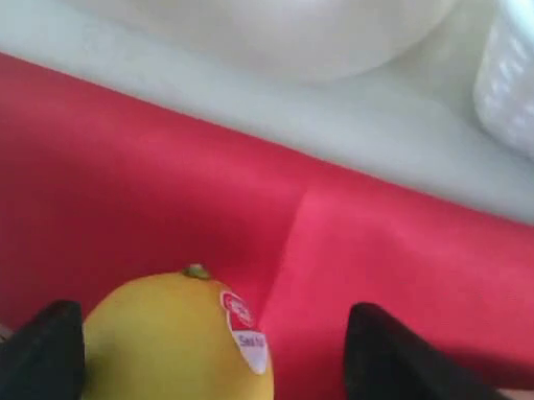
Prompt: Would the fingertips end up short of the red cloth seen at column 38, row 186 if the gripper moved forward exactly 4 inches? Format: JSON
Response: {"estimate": false}

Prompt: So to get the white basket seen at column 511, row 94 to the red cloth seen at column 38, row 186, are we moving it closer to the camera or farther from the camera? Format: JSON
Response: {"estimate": "farther"}

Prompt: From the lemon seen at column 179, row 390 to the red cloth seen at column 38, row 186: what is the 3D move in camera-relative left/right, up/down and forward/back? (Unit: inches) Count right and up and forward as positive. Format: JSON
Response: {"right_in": -2, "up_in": 2, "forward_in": 3}

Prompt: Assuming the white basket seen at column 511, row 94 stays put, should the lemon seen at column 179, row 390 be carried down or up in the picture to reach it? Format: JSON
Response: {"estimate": "up"}

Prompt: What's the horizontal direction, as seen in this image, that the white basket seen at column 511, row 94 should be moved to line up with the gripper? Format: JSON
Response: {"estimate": "left"}

